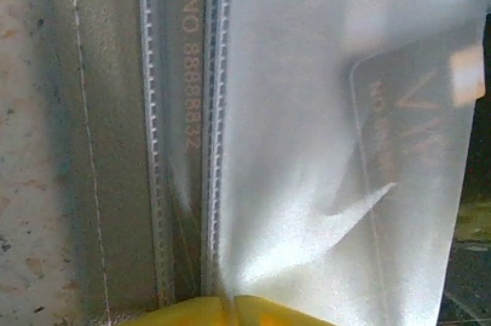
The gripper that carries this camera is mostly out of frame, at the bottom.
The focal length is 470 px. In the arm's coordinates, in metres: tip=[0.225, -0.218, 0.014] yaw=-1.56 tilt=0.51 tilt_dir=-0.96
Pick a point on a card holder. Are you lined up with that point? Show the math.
Card holder: at (91, 135)
Where the gripper would land: (212, 305)
Error right in the picture ~ -0.023 m
Error up in the picture ~ 0.038 m
Picture right, in the arm's axes = (cos(yaw), sin(yaw)) = (cos(-1.56), sin(-1.56)) = (0.011, -1.000)
Picture up, in the arm's axes = (-sin(yaw), cos(yaw)) = (1.000, 0.011)
Move = error right * picture right + error up * picture up = -0.023 * (0.011, -1.000) + 0.038 * (1.000, 0.011) = (0.038, 0.023) m
Target = tip + move = (0.225, -0.218) + (0.038, 0.023) = (0.263, -0.195) m
Distance to move = sqrt(0.038**2 + 0.023**2) = 0.044 m
Lined up (within 0.02 m)? 0.044 >= 0.02, so no
